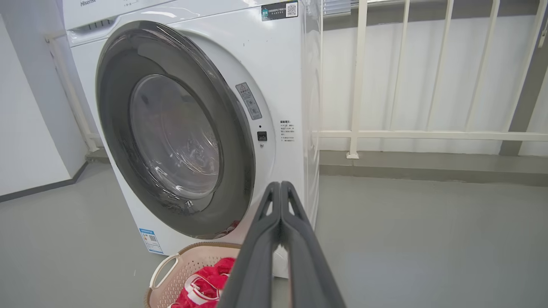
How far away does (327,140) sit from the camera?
1487 mm

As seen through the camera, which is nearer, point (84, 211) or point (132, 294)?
point (132, 294)

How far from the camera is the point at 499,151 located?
125.2 centimetres

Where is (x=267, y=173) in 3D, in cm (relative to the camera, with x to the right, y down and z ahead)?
(-1.4, 0.5, 52.6)

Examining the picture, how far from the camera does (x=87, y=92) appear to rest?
22.17 inches

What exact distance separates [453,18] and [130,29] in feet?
4.690

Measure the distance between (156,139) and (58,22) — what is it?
187.3 cm

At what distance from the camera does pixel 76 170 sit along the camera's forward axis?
1666 millimetres

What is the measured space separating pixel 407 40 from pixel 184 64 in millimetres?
1282

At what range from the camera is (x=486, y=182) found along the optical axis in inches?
42.84

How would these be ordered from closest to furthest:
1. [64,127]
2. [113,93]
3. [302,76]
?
[302,76] → [113,93] → [64,127]

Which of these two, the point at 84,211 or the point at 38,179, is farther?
the point at 38,179

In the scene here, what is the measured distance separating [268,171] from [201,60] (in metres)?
0.277

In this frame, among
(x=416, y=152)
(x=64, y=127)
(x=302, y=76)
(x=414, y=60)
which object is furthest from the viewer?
(x=64, y=127)

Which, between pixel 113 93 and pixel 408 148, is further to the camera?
pixel 408 148

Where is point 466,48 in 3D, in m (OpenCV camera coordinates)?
(1.019, -0.651, 1.051)

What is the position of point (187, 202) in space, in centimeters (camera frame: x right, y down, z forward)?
(-23.8, 8.8, 58.5)

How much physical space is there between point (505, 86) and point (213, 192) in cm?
165.7

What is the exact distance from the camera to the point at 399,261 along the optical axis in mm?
708

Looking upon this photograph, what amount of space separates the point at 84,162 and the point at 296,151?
2.200 metres

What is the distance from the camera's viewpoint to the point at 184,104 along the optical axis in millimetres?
536

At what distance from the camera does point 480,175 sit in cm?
108.3

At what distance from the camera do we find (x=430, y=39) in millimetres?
1089
